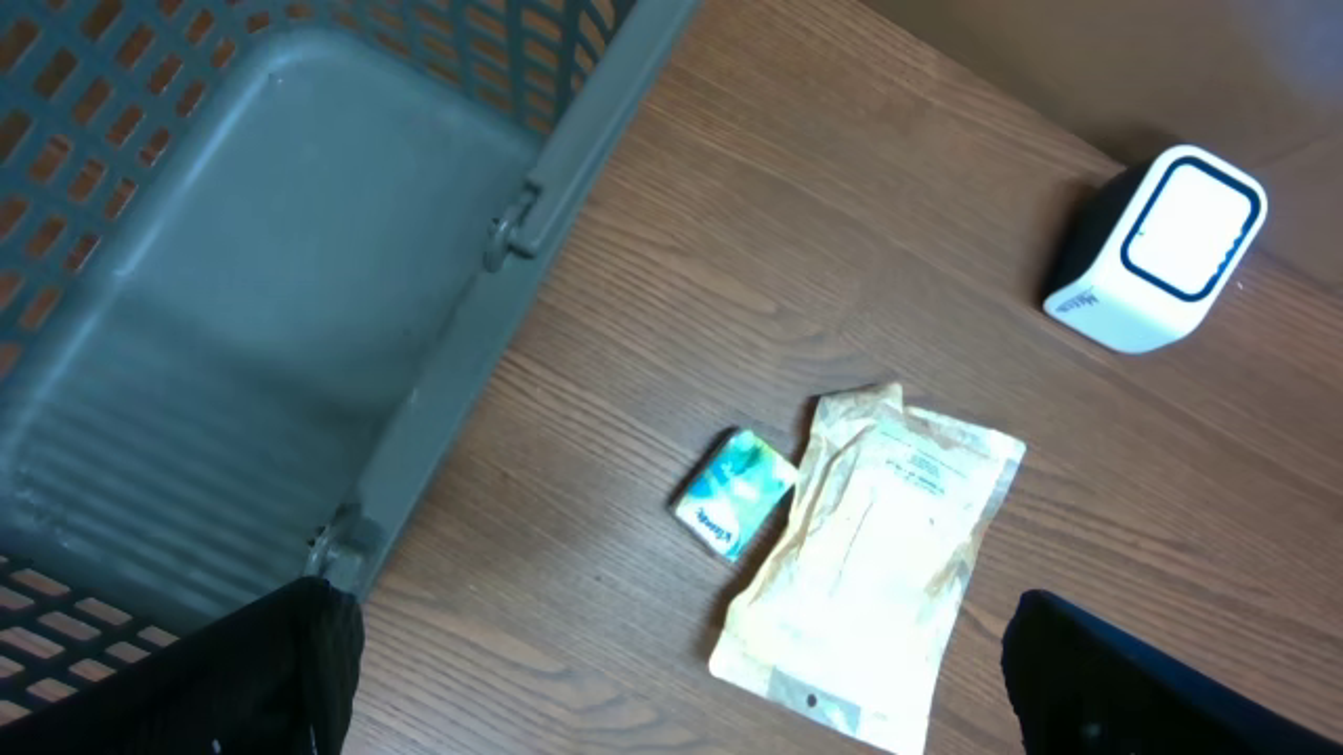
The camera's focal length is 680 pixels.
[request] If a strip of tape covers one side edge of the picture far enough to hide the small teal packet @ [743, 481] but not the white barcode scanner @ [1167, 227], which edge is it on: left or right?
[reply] left
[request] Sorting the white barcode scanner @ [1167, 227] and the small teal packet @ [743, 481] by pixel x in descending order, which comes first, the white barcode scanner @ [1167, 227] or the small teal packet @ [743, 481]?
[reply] the white barcode scanner
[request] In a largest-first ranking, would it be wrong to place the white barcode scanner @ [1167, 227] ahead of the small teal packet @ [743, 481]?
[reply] no
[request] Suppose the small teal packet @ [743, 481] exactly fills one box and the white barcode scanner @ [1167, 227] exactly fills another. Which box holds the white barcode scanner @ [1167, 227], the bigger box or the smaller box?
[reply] the bigger box
